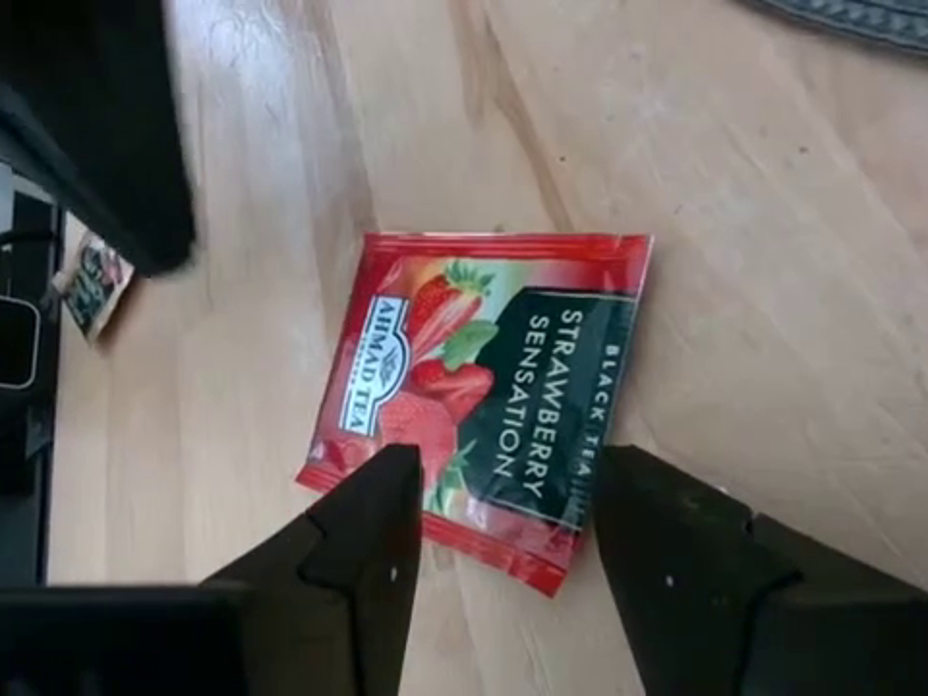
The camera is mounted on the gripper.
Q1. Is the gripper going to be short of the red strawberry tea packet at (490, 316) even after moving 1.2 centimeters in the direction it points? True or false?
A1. True.

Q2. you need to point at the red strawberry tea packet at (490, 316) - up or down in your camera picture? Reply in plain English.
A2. Looks like up.

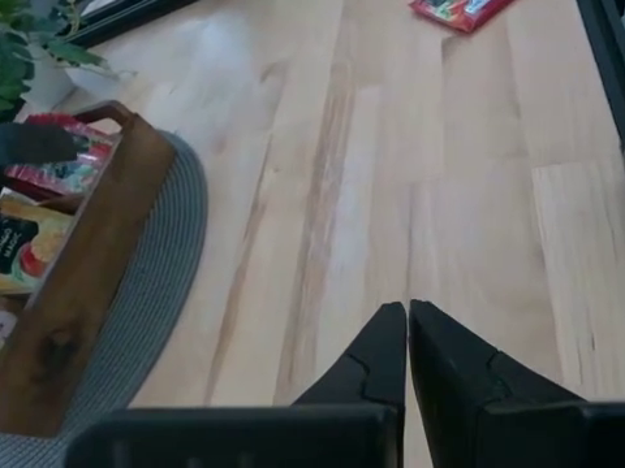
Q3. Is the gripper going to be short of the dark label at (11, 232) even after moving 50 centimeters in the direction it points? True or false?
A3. False.

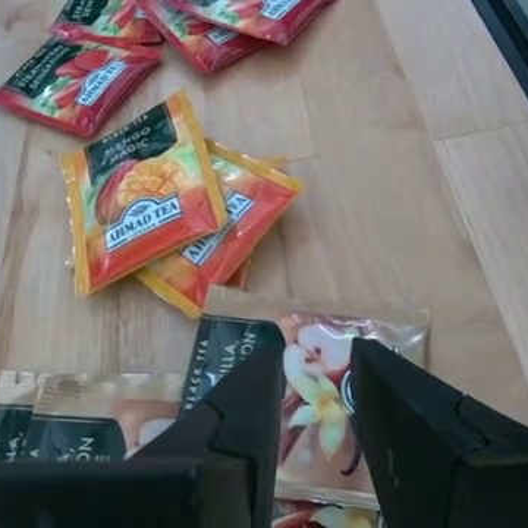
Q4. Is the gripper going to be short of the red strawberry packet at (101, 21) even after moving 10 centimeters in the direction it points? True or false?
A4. True.

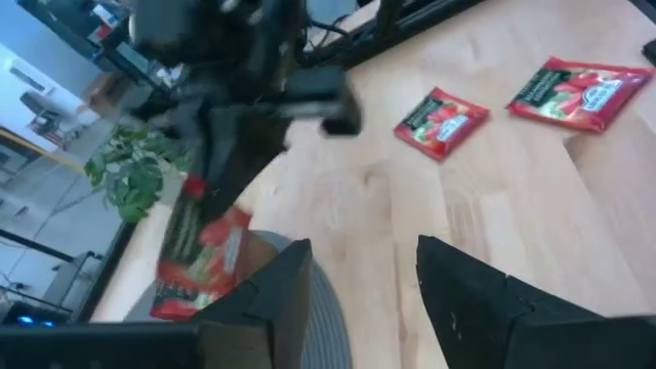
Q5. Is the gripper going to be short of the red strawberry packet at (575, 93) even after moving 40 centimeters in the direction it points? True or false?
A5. False.

